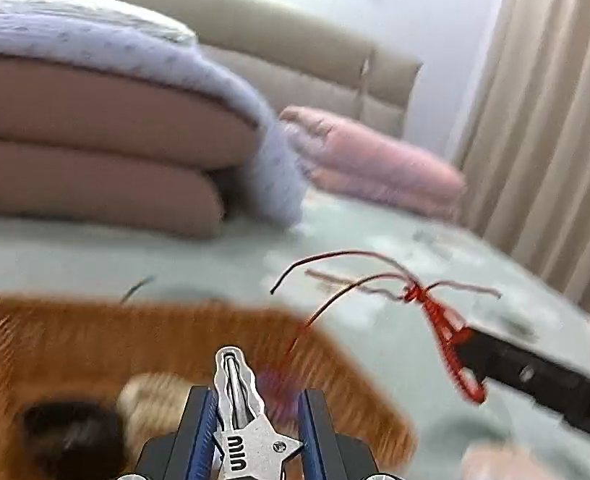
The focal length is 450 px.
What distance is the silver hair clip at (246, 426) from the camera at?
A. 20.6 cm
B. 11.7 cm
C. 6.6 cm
B
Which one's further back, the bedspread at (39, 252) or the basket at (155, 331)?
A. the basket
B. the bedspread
B
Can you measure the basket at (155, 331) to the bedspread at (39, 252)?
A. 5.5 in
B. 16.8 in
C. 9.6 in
C
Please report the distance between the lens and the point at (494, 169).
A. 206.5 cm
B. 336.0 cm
A
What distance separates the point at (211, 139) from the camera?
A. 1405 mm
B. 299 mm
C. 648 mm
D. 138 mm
C
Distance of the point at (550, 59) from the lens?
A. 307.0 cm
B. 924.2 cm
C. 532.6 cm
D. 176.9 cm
D
